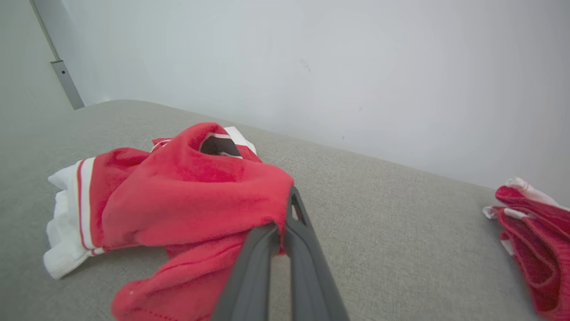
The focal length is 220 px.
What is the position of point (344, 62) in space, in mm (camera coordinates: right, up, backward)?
(146, 233, -513)

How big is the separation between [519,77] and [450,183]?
0.969 feet

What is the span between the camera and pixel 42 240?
200 mm

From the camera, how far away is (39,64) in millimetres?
787

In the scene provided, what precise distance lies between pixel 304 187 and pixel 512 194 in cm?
23.2

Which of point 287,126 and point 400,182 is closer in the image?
point 400,182

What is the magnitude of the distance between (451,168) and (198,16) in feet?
2.590

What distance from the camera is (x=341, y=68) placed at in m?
0.522

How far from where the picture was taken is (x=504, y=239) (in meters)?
0.222

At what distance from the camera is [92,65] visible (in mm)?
927

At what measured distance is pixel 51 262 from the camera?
163 millimetres

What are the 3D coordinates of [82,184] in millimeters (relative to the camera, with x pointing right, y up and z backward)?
(-163, -19, -173)

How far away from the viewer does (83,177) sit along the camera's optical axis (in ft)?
0.577

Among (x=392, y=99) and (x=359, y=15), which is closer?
(x=359, y=15)

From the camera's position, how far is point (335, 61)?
0.519 m

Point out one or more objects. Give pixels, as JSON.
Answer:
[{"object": "red cloth", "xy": [191, 196]}]

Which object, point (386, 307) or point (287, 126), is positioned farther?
point (287, 126)

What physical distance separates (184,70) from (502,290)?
0.864 meters
